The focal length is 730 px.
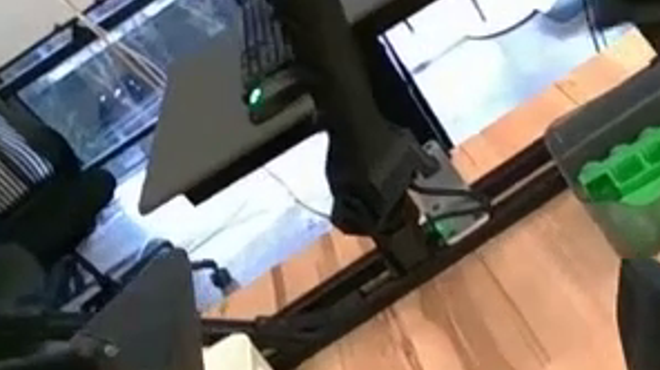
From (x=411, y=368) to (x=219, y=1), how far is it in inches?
106.39

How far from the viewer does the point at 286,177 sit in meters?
2.921

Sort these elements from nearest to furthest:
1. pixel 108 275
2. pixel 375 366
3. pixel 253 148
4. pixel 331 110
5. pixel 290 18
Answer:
pixel 290 18 → pixel 331 110 → pixel 375 366 → pixel 253 148 → pixel 108 275

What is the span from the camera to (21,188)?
2.695 meters

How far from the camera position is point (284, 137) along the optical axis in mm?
1071

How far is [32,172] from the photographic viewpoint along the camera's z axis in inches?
107.80

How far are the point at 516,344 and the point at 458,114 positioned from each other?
2.026 metres

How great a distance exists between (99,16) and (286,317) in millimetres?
2645

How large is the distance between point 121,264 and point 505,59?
1681mm

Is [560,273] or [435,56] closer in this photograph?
[560,273]

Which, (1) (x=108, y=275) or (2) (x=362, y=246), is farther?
(1) (x=108, y=275)

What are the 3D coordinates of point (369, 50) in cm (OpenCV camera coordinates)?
(5.9, -19.4, 103.8)

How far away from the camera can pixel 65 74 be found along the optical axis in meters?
3.212

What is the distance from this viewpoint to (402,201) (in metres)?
0.693

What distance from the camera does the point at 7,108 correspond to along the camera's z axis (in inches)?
108.01

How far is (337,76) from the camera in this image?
0.573m

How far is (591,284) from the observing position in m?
0.602

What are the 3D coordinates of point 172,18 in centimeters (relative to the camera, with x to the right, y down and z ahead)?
(-65.0, -70.4, 314.3)

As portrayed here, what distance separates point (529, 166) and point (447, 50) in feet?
7.734

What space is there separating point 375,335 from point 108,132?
2764 mm

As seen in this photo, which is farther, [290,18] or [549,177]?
[549,177]

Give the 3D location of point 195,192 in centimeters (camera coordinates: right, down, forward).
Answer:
(-19.5, 1.1, 111.0)

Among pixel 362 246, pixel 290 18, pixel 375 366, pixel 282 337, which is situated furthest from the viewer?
pixel 362 246
